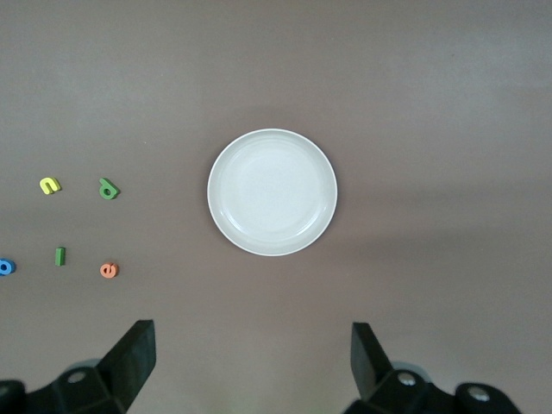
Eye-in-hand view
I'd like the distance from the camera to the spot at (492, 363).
That's 0.609 metres.
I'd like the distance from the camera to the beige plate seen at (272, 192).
That's 0.530 metres.
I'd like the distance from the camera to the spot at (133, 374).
That's 0.127 metres.
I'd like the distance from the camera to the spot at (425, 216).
That's 0.544 metres.
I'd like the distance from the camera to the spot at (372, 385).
That's 0.117 metres.
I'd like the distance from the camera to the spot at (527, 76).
That's 0.495 metres.
